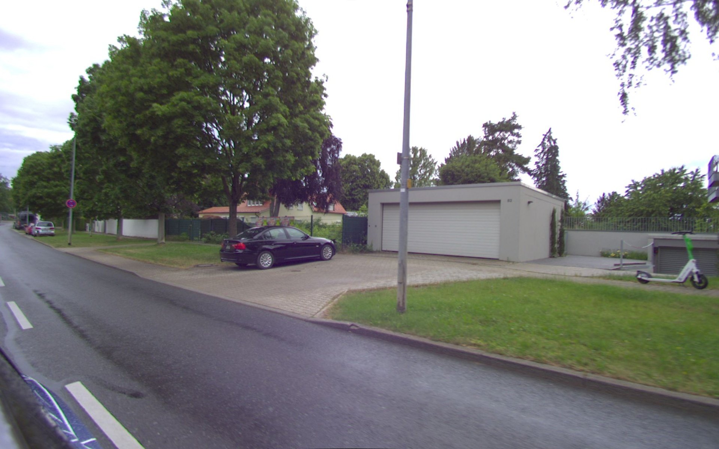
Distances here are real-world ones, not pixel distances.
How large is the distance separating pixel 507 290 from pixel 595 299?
1.56 metres

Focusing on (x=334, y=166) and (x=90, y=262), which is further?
(x=334, y=166)

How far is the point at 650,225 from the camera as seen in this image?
130ft

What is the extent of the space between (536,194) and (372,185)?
2166 inches

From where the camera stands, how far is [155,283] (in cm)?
1082

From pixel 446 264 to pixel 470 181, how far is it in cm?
1095

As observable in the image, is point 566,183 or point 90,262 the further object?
point 566,183

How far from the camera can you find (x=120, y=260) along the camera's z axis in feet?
60.5

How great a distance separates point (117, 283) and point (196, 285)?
280 cm

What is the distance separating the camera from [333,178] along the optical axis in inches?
1722

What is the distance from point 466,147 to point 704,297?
48.4 m

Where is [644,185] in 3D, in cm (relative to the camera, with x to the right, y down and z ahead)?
(3367, -424, 4325)

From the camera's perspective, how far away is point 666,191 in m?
39.6

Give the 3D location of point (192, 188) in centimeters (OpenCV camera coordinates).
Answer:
(-761, -159, 1764)

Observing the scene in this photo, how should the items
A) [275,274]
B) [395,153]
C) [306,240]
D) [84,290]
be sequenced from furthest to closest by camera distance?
[306,240] > [275,274] > [84,290] > [395,153]

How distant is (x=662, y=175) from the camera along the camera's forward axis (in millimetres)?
41676

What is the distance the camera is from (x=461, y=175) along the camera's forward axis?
78.8 ft

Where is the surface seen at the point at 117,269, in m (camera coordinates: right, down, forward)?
(-9.13, 1.74, 14.43)

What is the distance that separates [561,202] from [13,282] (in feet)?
77.6

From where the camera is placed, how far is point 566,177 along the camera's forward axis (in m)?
54.1

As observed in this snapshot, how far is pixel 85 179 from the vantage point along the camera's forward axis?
1129 inches

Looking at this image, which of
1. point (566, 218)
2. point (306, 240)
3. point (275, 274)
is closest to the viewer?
point (275, 274)
